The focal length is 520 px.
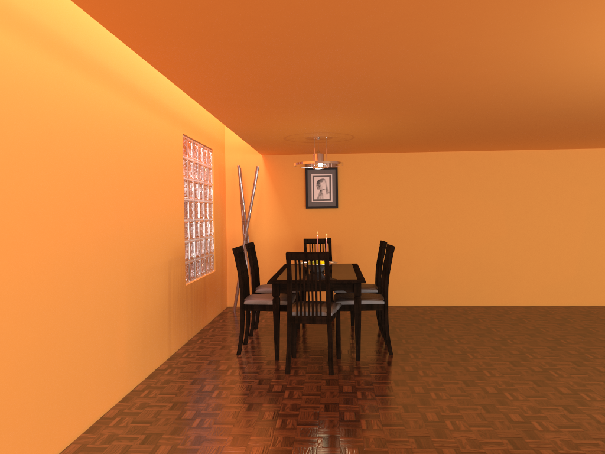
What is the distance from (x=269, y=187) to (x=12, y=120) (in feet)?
13.1

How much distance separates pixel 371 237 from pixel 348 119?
2.37 m

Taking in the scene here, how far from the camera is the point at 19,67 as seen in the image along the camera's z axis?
6.75 ft

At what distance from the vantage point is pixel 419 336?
4436mm

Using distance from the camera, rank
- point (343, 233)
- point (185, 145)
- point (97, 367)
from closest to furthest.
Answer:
point (97, 367), point (185, 145), point (343, 233)

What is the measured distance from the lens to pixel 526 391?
303cm

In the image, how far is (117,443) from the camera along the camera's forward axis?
2417 mm

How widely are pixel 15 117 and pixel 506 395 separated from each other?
9.25ft

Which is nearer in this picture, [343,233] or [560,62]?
[560,62]

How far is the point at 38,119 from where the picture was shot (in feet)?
7.17

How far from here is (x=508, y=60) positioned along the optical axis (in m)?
2.33

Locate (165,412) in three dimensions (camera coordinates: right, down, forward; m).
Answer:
(-0.73, 0.99, 2.78)

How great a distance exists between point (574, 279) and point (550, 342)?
1.92m

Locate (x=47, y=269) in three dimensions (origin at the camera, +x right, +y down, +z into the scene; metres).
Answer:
(-1.09, 0.18, 2.24)

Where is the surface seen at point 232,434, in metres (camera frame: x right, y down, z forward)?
(-0.33, 0.99, 2.49)

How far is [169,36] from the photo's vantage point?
1.96 metres

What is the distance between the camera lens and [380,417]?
268cm

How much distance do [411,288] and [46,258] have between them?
4.33 meters

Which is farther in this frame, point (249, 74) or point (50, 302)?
point (249, 74)

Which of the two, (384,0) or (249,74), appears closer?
(384,0)

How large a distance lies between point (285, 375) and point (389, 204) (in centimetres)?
294

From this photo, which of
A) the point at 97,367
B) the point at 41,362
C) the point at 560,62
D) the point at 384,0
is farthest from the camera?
the point at 97,367

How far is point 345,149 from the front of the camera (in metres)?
5.46
